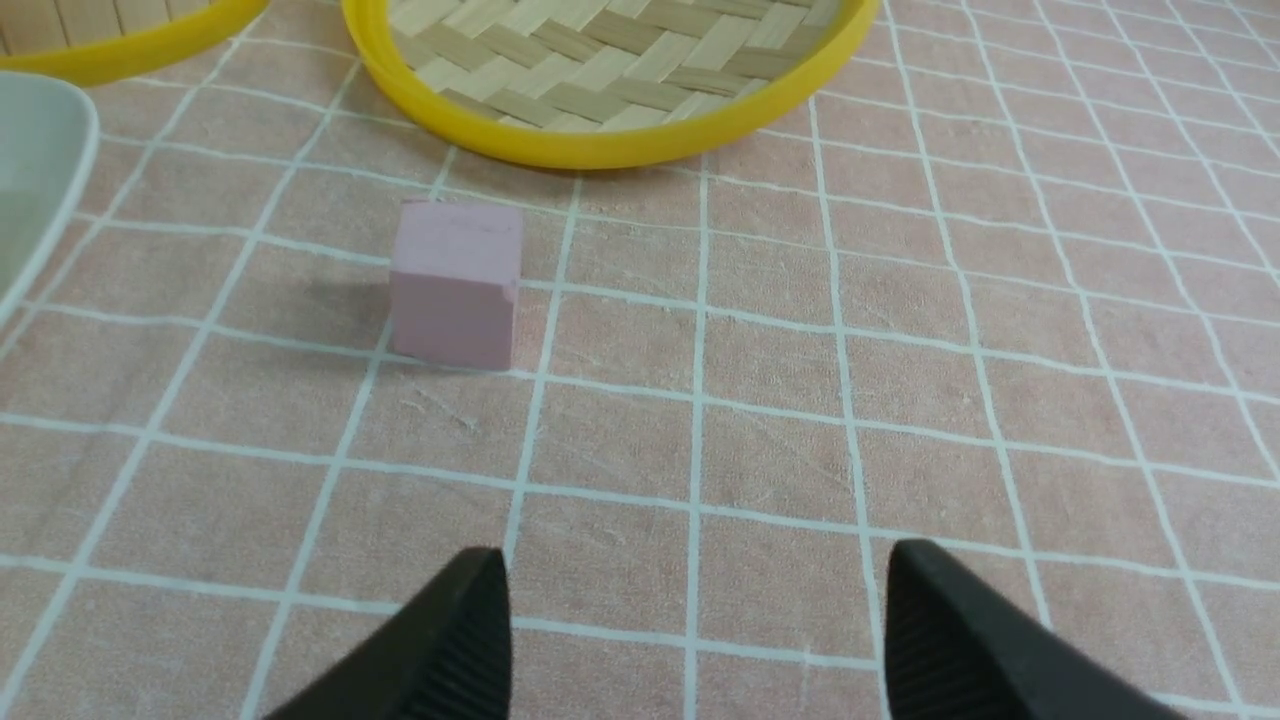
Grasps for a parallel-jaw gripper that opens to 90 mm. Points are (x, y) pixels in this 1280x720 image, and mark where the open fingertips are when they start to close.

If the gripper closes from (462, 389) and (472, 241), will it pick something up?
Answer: Yes

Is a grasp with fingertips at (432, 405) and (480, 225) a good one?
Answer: Yes

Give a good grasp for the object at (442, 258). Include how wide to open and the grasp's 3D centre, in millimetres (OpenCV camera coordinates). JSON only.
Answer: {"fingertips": [[362, 300], [554, 316]], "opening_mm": 57, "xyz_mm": [-60, -21, 276]}

